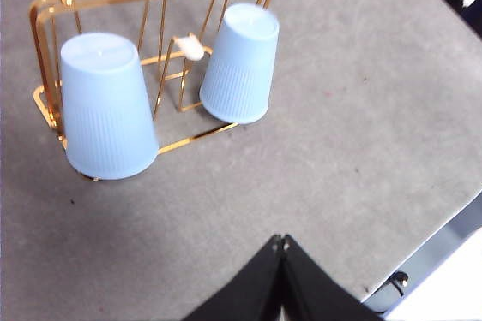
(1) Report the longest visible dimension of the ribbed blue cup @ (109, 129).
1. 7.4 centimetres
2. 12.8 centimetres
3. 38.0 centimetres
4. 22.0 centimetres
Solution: 2
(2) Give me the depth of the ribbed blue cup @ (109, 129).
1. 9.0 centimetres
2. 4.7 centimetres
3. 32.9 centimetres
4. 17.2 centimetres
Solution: 3
